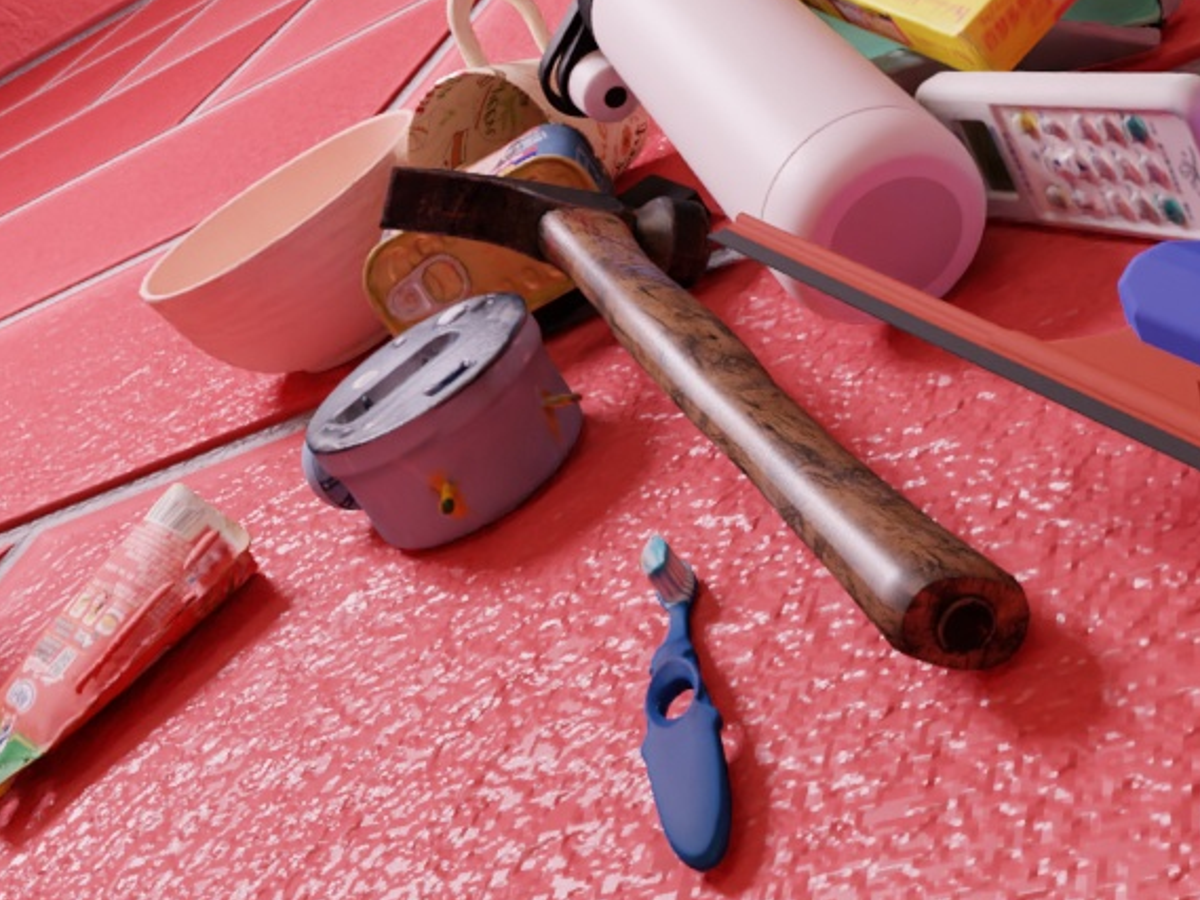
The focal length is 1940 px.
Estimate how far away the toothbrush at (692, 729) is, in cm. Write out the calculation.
Edge pixels: (656, 534), (698, 872)
Actual size across the view ≈ 8.3 cm
Size in the image = √((698 − 656)² + (872 − 534)²) = 341 px
Depth = focal length × actual size ÷ size in the image = 1940 × 8.3 ÷ 341 = 47.2 cm
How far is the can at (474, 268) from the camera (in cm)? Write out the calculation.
Edge pixels: (368, 296), (583, 298)
Actual size across the view ≈ 8.5 cm
Size in the image = √((583 − 368)² + (298 − 296)²) = 215 px
Depth = focal length × actual size ÷ size in the image = 1940 × 8.5 ÷ 215 = 76.7 cm
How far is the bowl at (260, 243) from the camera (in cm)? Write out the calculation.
Edge pixels: (138, 291), (410, 119)
Actual size across the view ≈ 14.8 cm
Size in the image = √((410 − 138)² + (291 − 119)²) = 322 px
Depth = focal length × actual size ÷ size in the image = 1940 × 14.8 ÷ 322 = 89.2 cm
